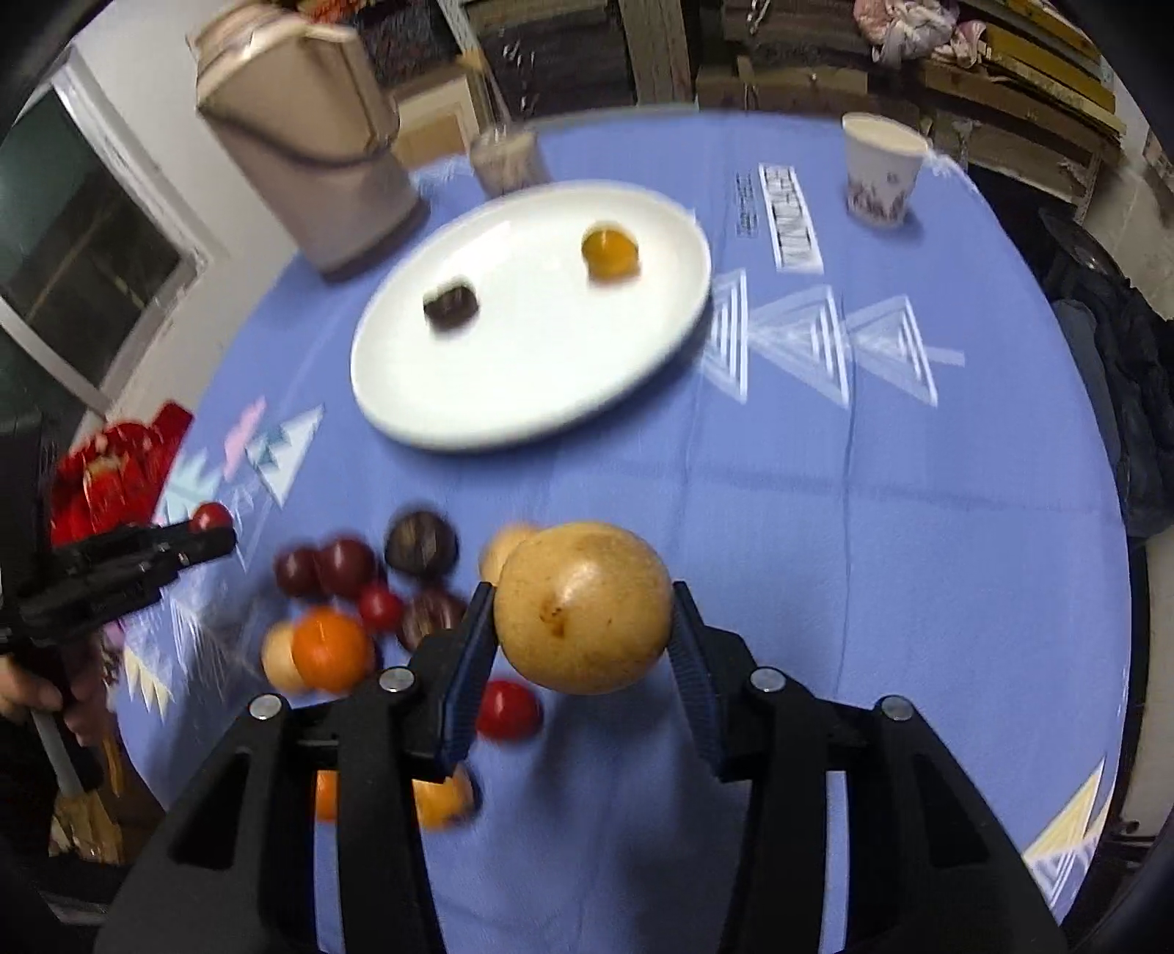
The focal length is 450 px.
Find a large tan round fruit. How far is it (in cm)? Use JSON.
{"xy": [583, 608], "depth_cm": 9.5}
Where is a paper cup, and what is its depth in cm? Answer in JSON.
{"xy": [880, 172], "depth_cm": 22.0}
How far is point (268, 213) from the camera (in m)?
1.008
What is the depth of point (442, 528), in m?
0.225
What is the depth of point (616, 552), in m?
0.103
